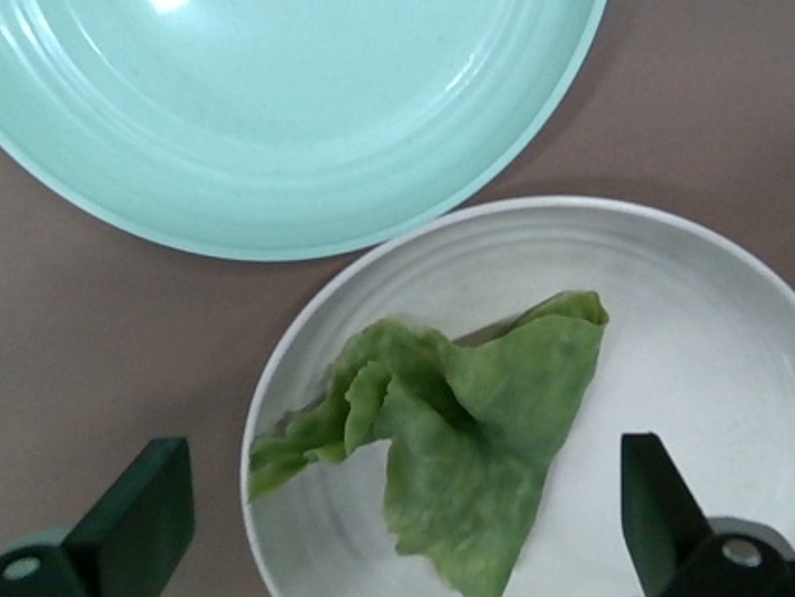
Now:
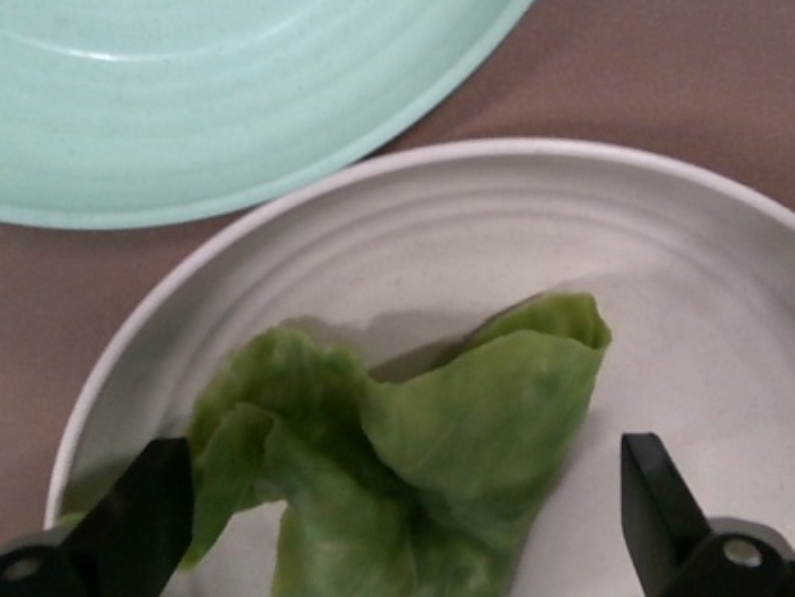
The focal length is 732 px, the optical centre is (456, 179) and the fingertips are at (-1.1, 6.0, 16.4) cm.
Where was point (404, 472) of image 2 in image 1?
[475, 409]
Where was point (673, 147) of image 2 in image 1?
[651, 192]
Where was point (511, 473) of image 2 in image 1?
[545, 410]
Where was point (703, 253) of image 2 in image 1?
[673, 264]
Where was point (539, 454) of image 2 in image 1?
[564, 397]
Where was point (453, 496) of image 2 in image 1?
[507, 426]
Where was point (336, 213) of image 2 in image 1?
[426, 245]
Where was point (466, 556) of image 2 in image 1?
[516, 470]
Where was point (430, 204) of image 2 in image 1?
[487, 236]
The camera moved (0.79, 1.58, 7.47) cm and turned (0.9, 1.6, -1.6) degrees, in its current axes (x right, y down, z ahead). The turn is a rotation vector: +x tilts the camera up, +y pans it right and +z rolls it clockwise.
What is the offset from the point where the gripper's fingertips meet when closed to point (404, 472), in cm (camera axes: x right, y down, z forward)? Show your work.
Match in image 1: (475, 409)
Lens distortion: small
With the camera's turn undone = (475, 409) rotated by (-0.9, -1.6, 1.6) degrees = (448, 422)
Disparity in y = 422 − 472 = -50 px
Pixels from centre = 422 − 179 = 243 px
Depth = (focal length × move down − pixels from centre × move ahead) / disparity = (732 × 1.58 − 243 × 7.47) / (-50) = (1156.56 − 1815.21) / (-50) = -658.65 / (-50) = 13.2 cm
Right of the camera = (x − centre x) × depth / focal length = (404 − 456) × 13.2 / 732 = -0.9 cm
Down from the camera = (y − centre y) × depth / focal length = (472 − 179) × 13.2 / 732 = 5.3 cm
Offset = (right, down, depth) − fingertips = (-0.9, 5.3, 13.2) − (-1.1, 6.0, 16.4) = (0.2, -0.7, -3.2) cm
Would closing now pinch that exact spot? maybe
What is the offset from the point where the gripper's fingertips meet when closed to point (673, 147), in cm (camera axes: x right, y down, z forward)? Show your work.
Match in image 1: (651, 192)
Lens distortion: small
With the camera's turn undone = (651, 192) rotated by (-0.9, -1.6, 1.6) degrees = (629, 208)
Disparity in y = 208 − 147 = 61 px
Pixels from centre = 208 − 179 = 29 px
Depth = (focal length × move down − pixels from centre × move ahead) / disparity = (732 × 1.58 − 29 × 7.47) / 61 = (1156.56 − 216.63) / 61 = 939.93 / 61 = 15.4 cm
Right of the camera = (x − centre x) × depth / focal length = (673 − 456) × 15.4 / 732 = 4.6 cm
Down from the camera = (y − centre y) × depth / focal length = (147 − 179) × 15.4 / 732 = -0.7 cm
Offset = (right, down, depth) − fingertips = (4.6, -0.7, 15.4) − (-1.1, 6.0, 16.4) = (5.7, -6.7, -1.0) cm
Would closing now pinch that exact spot? no
